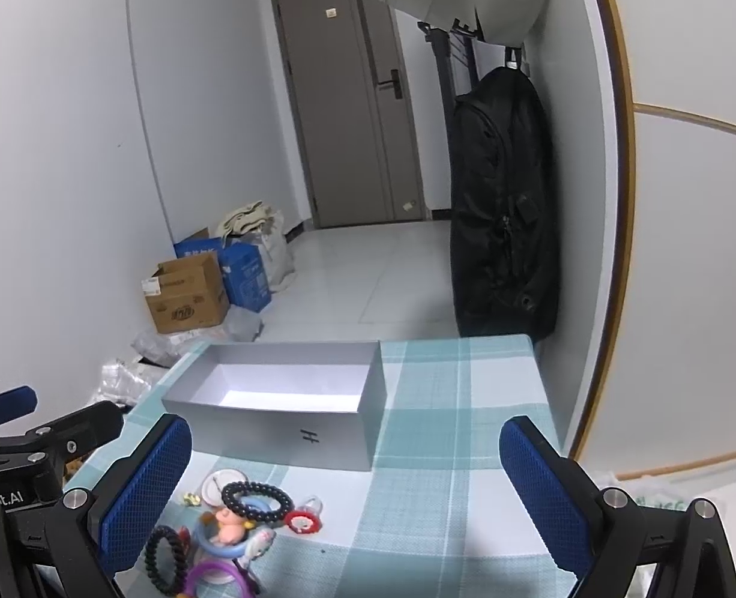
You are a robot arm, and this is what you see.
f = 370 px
Prompt: how far away is the point at (353, 81) from the camera in this shot
Measure in cm.
Response: 222.3

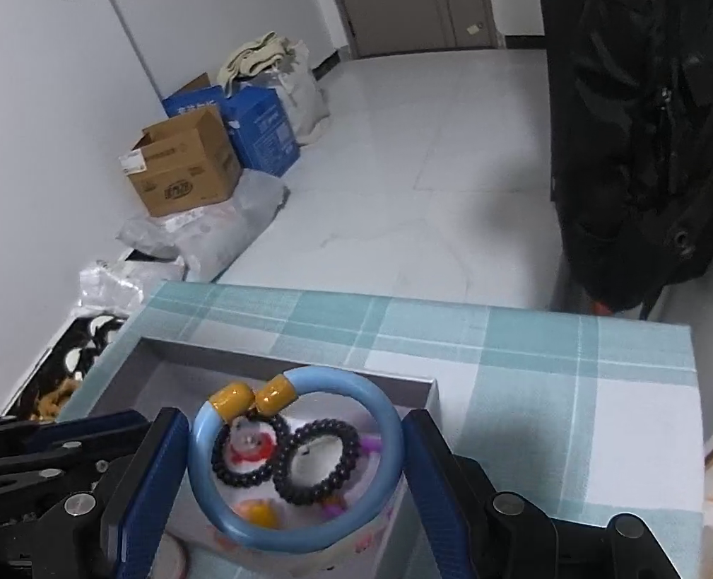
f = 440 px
Prompt: how far away is the point at (229, 456) from the camera in this shot
Measure in cm.
Response: 23.6

